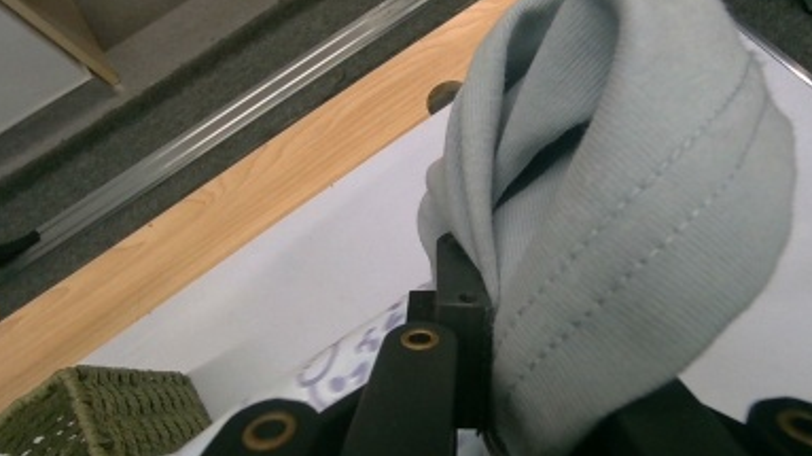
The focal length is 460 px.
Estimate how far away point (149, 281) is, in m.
0.45
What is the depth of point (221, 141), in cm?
124.2
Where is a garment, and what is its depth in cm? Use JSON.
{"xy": [613, 174], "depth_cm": 6.3}
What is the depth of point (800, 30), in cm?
113.6
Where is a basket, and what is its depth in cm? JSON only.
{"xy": [104, 418], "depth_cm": 28.5}
